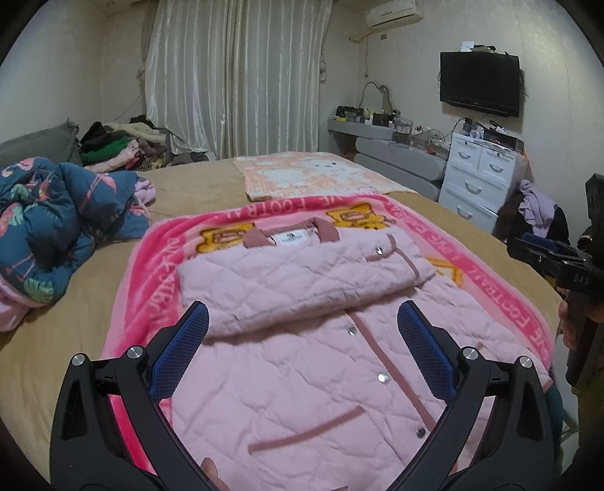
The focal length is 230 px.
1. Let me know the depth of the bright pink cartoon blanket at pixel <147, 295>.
approx. 16.6 in
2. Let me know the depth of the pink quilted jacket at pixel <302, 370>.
approx. 11.1 in
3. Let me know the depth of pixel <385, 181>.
approx. 45.4 in
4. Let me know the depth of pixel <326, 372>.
approx. 11.0 in
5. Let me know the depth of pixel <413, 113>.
approx. 77.0 in
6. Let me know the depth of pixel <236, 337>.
approx. 13.0 in
